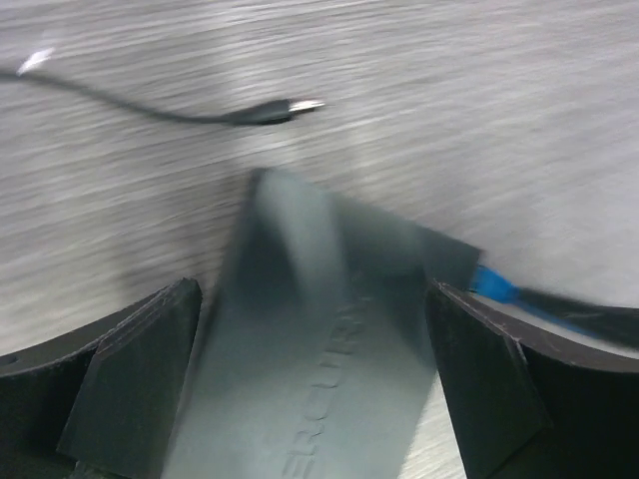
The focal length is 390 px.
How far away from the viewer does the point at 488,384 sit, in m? ~0.095 metres
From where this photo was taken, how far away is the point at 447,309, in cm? ~12.3 centimetres
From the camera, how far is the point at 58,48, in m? ~0.126 metres
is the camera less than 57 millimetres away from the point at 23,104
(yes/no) No
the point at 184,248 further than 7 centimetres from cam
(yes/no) Yes
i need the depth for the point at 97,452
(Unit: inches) ~3.2 inches
